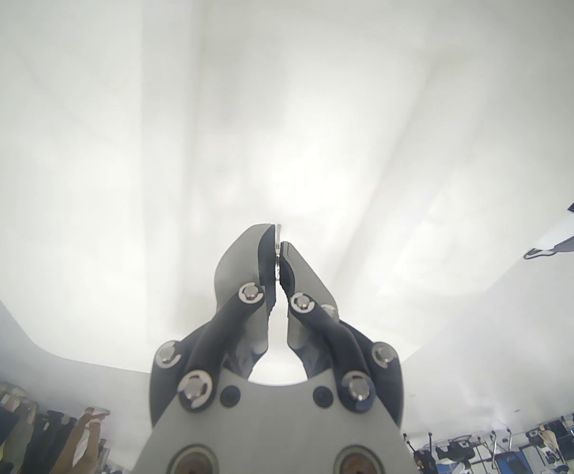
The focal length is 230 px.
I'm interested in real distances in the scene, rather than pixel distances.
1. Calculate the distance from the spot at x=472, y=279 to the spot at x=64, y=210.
41.6 cm
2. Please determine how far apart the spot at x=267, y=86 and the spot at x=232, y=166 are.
5.7 cm
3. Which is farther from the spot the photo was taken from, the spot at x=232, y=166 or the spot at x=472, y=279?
the spot at x=472, y=279
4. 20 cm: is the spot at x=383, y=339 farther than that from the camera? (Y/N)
Y
